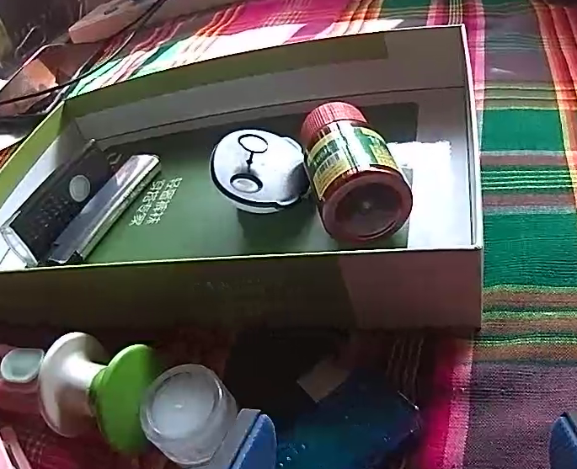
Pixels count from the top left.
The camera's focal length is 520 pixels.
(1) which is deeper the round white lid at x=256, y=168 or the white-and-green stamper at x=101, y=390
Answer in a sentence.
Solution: Comparing the round white lid at x=256, y=168 with the white-and-green stamper at x=101, y=390, the object at greater depth is the round white lid.
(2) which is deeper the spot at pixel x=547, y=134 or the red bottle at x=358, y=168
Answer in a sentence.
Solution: Comparing the spot at pixel x=547, y=134 with the red bottle at x=358, y=168, the object at greater depth is the spot at pixel x=547, y=134.
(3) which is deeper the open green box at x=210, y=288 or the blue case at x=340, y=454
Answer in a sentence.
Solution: Comparing the open green box at x=210, y=288 with the blue case at x=340, y=454, the object at greater depth is the open green box.
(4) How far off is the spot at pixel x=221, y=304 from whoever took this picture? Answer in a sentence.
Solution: Relative to the camera, the spot at pixel x=221, y=304 sits at a depth of 16.2 cm.
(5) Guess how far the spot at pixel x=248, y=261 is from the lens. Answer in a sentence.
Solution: The spot at pixel x=248, y=261 is at a depth of 14.5 cm.
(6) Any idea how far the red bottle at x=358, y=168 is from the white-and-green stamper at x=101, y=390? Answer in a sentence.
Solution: The estimated distance from the white-and-green stamper at x=101, y=390 to the red bottle at x=358, y=168 is 10.3 cm.
